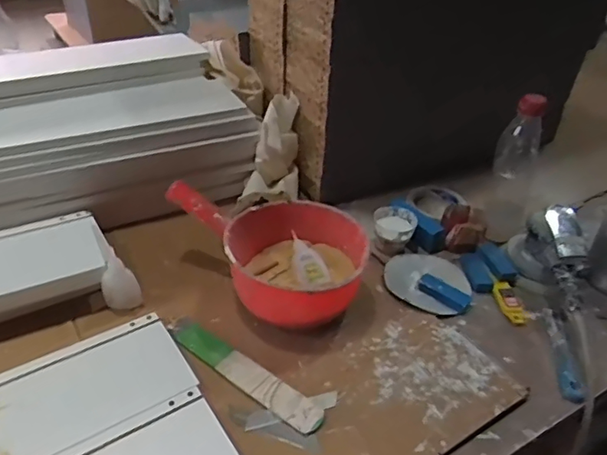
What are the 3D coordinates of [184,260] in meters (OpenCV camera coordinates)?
(-0.166, 0.045, 0.742)

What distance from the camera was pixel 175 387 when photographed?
555mm

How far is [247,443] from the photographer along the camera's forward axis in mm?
516

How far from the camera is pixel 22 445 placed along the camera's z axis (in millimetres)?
490

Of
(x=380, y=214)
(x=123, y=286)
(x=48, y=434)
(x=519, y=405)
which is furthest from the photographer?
(x=380, y=214)

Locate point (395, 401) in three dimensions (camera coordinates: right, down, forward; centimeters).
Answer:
(9.7, 18.5, 56.7)

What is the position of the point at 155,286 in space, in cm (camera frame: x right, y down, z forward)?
(-19.7, 7.9, 70.7)

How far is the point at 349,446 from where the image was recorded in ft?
1.72

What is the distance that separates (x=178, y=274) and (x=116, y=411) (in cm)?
22.3

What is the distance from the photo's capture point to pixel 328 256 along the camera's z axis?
69.2cm

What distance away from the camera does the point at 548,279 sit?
0.69 m

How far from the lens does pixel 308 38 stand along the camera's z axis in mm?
747

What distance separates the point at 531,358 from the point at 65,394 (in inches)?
20.29

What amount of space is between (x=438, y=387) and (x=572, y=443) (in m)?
0.21

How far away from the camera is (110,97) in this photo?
86.7 cm

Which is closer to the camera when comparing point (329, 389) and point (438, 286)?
point (329, 389)

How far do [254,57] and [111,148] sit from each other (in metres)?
0.29

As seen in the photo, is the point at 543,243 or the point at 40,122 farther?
the point at 40,122

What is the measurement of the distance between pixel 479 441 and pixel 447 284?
8.53 inches

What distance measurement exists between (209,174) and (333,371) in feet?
1.33

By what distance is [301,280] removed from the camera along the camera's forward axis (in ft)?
2.16

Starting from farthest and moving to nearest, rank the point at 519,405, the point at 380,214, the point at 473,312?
the point at 380,214, the point at 473,312, the point at 519,405

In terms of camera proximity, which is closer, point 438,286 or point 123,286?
point 123,286
